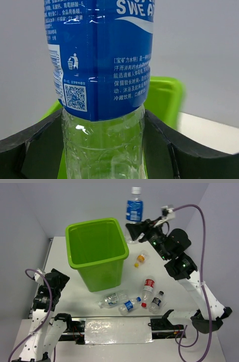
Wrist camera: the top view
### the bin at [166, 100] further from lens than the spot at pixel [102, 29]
Yes

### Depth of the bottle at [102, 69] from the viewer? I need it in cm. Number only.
9.0

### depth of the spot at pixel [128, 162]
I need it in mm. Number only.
119

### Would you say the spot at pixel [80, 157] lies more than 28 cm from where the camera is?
No

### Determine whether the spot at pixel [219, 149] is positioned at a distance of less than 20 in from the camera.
No

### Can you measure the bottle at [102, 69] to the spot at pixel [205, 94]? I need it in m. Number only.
0.672

